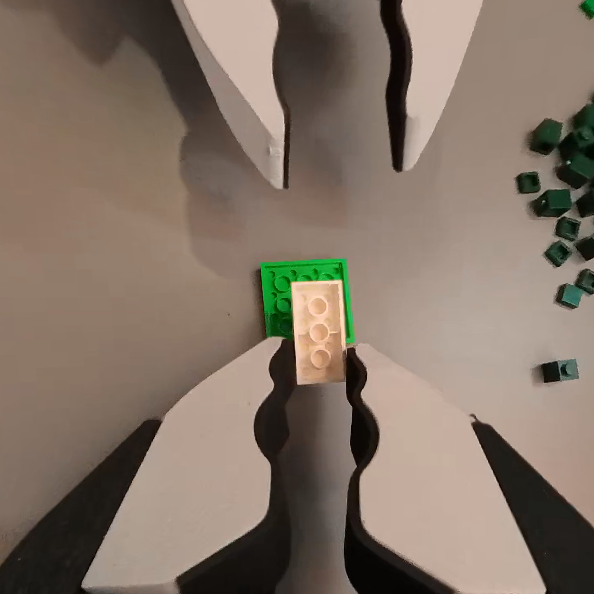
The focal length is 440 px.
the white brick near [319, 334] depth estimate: 13.8 cm.
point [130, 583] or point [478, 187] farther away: Point [478, 187].
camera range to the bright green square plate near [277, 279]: 16.6 cm.
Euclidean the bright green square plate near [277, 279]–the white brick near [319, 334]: 3.6 cm.
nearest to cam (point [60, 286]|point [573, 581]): Point [573, 581].
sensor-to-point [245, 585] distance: 6.3 cm.
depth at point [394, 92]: 14.2 cm.
